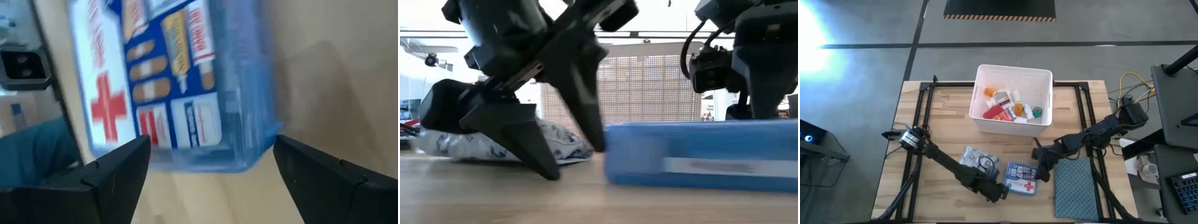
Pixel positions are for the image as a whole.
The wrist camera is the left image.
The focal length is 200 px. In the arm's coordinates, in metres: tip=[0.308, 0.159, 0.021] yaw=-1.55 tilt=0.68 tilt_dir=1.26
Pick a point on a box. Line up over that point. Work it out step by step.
Box: pixel (173, 81)
Going straight down, the gripper lands at: (217, 146)
Gap right in the picture: about -0.014 m
Gap up in the picture: about 0.034 m
Picture right, in the arm's axes = (cos(yaw), sin(yaw)) = (cos(-1.55), sin(-1.55)) = (0.021, -1.000)
Picture up, in the arm's axes = (-sin(yaw), cos(yaw)) = (1.000, 0.021)
Move = gap right * picture right + gap up * picture up = -0.014 * (0.021, -1.000) + 0.034 * (1.000, 0.021) = (0.034, 0.015) m
Target = tip + move = (0.308, 0.159) + (0.034, 0.015) = (0.342, 0.174) m
Distance to move = sqrt(0.034^2 + 0.015^2) = 0.037 m
Lined up to begin with (within 0.02 m)? 0.037 >= 0.02, so no
